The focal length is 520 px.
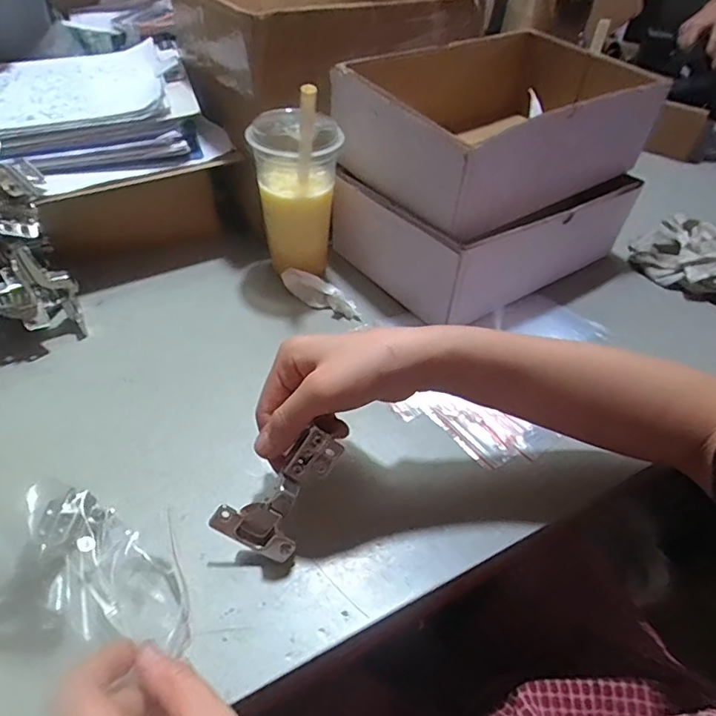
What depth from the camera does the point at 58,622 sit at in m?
0.312

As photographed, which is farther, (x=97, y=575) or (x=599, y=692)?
(x=599, y=692)

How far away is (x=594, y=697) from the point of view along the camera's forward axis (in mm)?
426

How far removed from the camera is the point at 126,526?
361 mm

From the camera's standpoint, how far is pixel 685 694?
426 millimetres

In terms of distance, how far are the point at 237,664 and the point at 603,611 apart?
36.8cm

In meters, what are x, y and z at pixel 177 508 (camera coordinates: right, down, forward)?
(-0.133, 0.111, 0.381)

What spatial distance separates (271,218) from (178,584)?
0.355 meters

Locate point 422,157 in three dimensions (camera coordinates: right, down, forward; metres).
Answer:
(0.058, -0.180, 0.463)

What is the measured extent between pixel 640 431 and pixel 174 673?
325mm

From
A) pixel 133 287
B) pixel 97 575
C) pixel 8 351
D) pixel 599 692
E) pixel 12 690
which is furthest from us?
pixel 133 287

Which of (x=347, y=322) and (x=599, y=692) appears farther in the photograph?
(x=347, y=322)

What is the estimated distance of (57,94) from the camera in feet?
1.884

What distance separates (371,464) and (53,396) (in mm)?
288

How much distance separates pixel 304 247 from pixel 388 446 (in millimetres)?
241

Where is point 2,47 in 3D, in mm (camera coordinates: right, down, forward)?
(-454, -396, 659)

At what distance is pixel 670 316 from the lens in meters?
0.673

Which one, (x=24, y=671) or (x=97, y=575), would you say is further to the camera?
(x=97, y=575)

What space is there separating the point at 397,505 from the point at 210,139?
1.504 feet

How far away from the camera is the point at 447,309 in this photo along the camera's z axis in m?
0.508

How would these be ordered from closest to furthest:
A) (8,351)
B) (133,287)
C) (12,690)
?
(12,690)
(8,351)
(133,287)

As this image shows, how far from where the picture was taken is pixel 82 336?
1.636ft

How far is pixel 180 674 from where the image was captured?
273 millimetres
